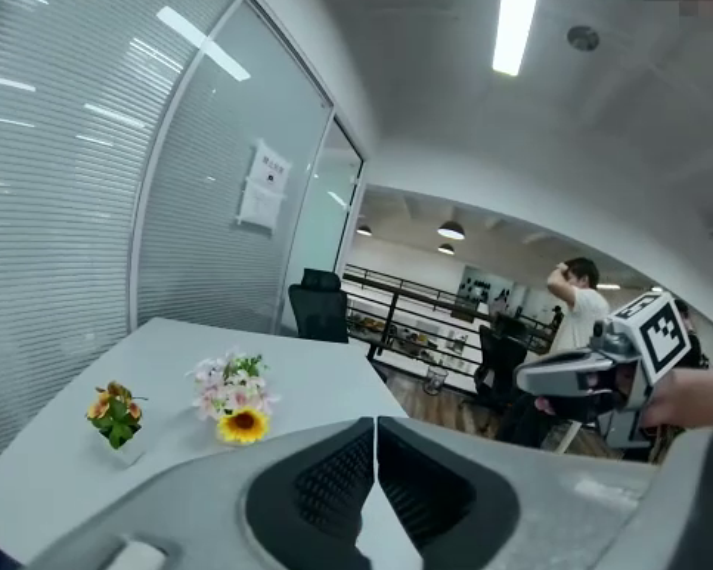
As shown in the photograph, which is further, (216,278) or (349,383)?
(216,278)

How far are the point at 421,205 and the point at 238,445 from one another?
15.497 ft

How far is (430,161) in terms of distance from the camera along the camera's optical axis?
8.182 feet

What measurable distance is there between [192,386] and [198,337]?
336 millimetres

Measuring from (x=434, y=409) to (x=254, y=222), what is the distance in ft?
7.64

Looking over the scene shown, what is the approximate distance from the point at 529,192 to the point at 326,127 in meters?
2.29

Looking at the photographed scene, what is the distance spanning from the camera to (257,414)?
1.229ft

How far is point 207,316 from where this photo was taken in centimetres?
118.5

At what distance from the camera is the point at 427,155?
8.215 ft

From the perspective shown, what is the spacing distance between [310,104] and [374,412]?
1.96m

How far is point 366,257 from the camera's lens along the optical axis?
4.91m

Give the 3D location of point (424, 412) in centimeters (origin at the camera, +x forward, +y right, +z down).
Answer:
(194.5, 66.7, 128.0)

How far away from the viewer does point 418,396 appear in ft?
7.31

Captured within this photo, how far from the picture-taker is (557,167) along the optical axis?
1954 millimetres

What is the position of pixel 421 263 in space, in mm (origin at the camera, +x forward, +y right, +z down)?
(4609, 1371, -472)

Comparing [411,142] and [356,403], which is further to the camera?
[411,142]

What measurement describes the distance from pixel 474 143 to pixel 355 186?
5.153ft

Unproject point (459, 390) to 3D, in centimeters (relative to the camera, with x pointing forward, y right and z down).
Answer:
(214.5, 114.2, 117.1)

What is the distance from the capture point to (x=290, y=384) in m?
0.69

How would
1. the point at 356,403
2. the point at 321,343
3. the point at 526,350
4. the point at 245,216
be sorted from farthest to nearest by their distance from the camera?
the point at 526,350
the point at 245,216
the point at 321,343
the point at 356,403

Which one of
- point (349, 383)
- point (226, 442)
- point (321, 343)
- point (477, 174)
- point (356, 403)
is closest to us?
point (226, 442)

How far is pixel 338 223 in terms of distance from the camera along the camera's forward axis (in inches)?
99.64
